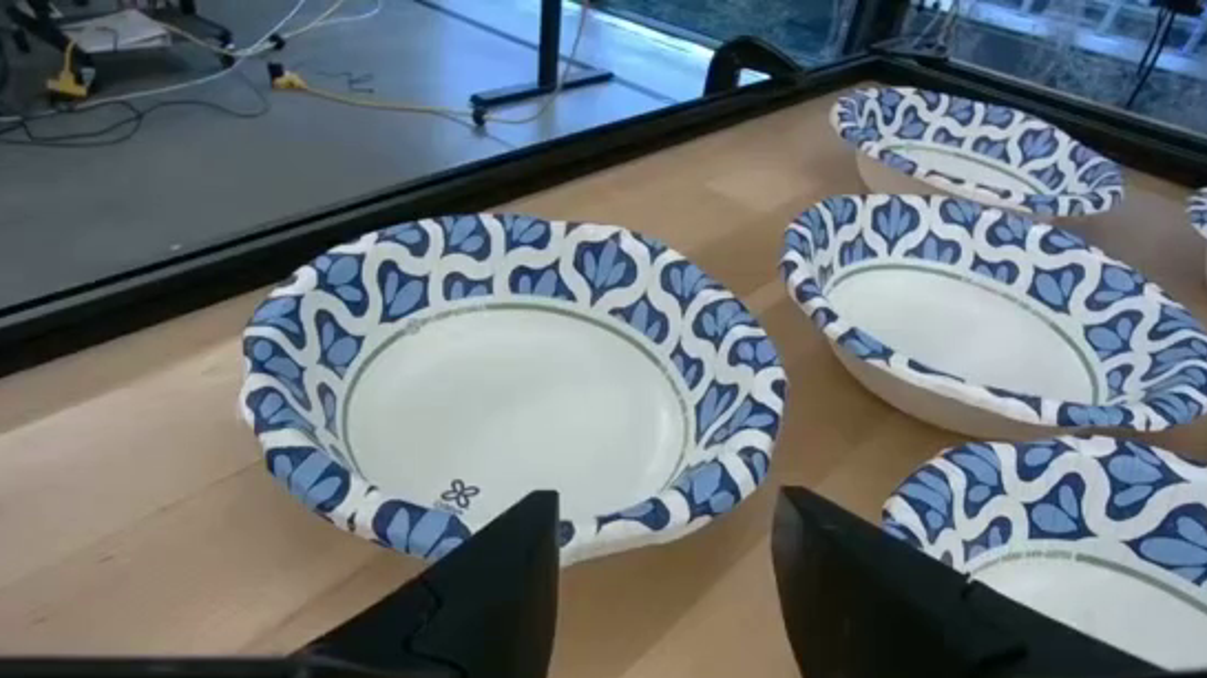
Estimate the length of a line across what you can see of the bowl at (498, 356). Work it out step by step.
Physical size ≈ 16.7 cm
Edges: (246, 379), (783, 396)
Size in the image = √((783 - 246)² + (396 - 379)²) = 537 px
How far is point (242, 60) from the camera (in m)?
2.344
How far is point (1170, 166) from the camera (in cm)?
52.1
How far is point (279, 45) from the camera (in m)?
2.387
